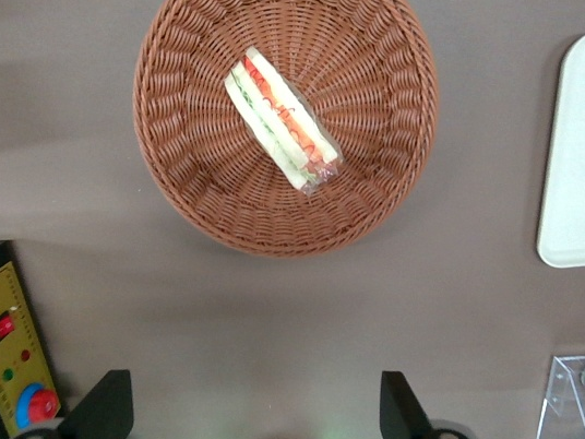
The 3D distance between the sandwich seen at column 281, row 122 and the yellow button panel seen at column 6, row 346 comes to 0.41 meters.
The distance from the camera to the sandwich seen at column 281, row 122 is 0.38 meters.
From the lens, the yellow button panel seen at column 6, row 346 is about 0.48 meters away.
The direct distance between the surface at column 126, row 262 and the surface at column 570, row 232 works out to 0.55 meters.
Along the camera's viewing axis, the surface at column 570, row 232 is 0.51 meters out.
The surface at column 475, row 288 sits 0.54 meters from the camera.
